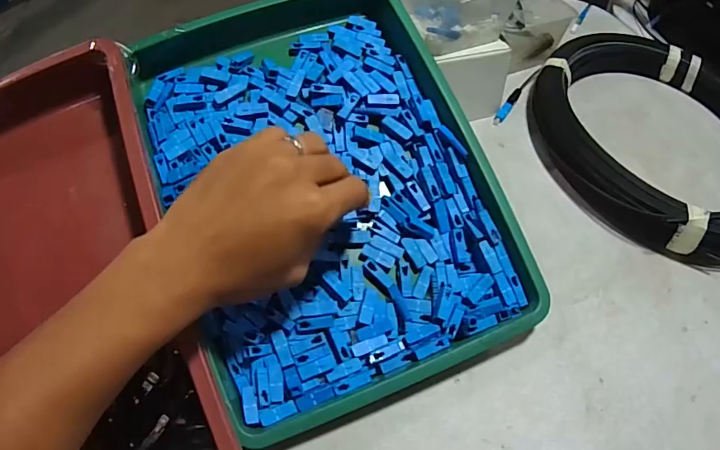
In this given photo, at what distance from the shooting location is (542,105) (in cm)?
46.9

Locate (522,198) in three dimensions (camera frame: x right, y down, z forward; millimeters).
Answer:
(146, -26, 444)

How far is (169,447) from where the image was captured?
0.30 metres

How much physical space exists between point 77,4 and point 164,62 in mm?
2429

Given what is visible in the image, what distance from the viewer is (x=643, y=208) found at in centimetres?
38.0

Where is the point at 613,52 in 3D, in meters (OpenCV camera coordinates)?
(0.292, -0.209, 0.519)

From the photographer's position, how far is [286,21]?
40.1cm

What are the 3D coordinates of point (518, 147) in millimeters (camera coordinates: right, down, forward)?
(154, -78, 479)

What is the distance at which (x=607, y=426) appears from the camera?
311 mm

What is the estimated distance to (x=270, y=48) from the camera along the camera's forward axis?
40.6cm

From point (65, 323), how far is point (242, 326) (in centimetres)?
13.7

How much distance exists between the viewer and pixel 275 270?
0.27 m

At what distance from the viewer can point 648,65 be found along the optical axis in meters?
0.54

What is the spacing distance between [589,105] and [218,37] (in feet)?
1.31

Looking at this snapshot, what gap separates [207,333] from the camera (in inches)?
12.32
